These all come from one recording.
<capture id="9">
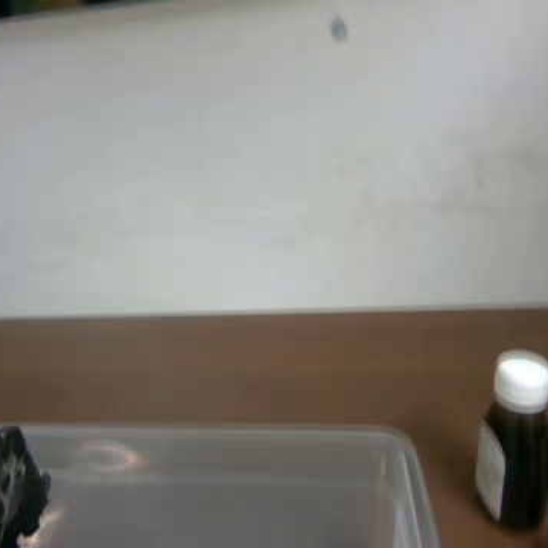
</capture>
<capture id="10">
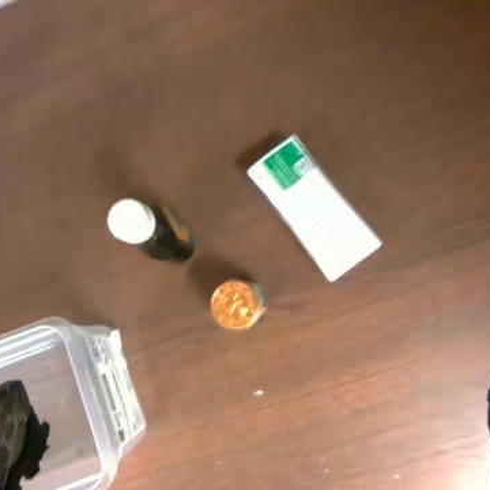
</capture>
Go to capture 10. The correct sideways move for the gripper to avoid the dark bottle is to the right.
